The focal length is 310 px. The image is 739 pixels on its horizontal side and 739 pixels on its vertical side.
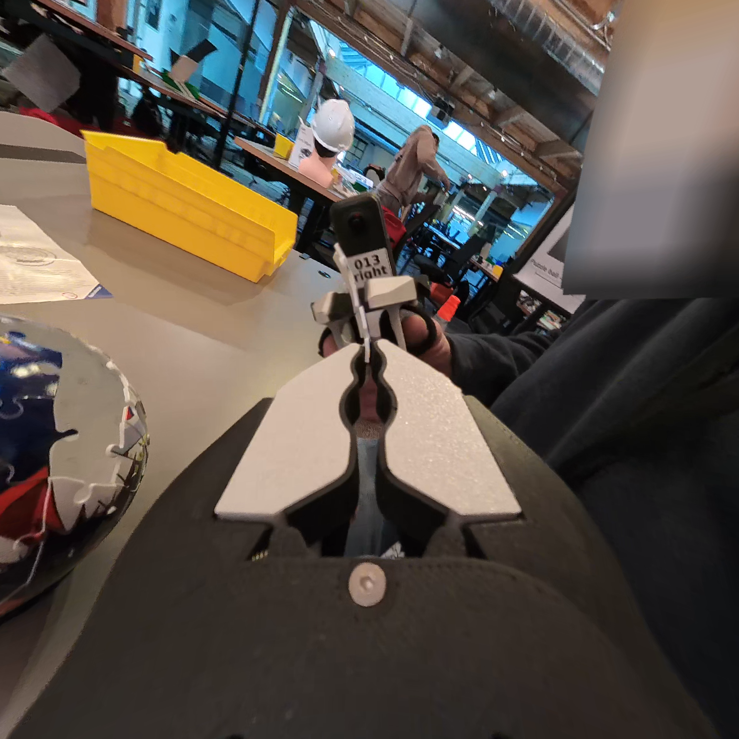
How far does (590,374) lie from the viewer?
237 mm

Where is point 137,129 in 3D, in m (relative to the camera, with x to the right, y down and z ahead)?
(-2.154, -2.233, 2.885)

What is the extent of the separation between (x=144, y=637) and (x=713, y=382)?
255 millimetres

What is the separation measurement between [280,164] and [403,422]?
1950 mm

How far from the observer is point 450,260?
3751 mm

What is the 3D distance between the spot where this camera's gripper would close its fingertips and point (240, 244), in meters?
0.473

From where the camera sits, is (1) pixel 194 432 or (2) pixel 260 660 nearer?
(2) pixel 260 660

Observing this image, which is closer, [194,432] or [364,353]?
[364,353]

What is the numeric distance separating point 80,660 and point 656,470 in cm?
23.0

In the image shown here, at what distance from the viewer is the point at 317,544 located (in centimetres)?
24.8

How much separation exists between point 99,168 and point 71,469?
54.9 centimetres

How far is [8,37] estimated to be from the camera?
2.355 metres

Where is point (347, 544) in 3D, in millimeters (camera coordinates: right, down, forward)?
(-19, 152, 269)

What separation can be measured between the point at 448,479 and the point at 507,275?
807mm

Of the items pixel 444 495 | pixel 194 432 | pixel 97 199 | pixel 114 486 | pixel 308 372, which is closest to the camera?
pixel 444 495

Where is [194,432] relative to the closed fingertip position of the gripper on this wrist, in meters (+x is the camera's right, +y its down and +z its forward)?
(-0.154, 0.066, 0.130)

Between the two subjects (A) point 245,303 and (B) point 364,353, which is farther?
(A) point 245,303

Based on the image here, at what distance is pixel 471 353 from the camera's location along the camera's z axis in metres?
0.333

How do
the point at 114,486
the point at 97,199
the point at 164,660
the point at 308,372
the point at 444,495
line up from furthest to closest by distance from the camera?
the point at 97,199
the point at 114,486
the point at 308,372
the point at 444,495
the point at 164,660

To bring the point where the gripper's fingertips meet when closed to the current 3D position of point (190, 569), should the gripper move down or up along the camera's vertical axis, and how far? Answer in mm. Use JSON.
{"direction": "down", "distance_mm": 45}

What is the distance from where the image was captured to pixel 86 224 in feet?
1.458

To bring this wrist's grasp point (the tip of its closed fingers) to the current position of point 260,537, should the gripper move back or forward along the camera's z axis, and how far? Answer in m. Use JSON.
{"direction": "back", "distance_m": 0.084}

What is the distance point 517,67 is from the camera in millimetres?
3407

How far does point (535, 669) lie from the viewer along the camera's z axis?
4.1 centimetres

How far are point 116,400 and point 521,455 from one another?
0.169 m

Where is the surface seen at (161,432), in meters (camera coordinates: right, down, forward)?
(-0.173, 0.053, 0.259)

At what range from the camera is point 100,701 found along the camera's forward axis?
0.126ft
